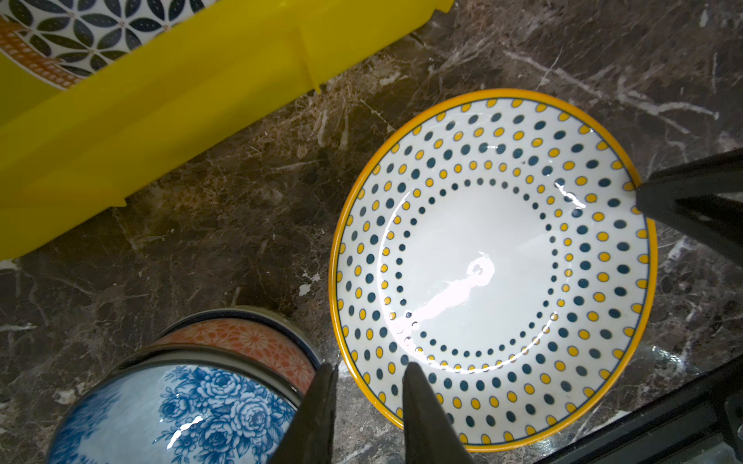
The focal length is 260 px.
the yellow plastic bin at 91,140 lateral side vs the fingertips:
left
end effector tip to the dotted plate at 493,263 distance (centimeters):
13.0
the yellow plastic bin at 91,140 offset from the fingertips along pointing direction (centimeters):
4.4
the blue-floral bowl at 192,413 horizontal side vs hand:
left
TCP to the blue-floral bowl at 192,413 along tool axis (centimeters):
3.4
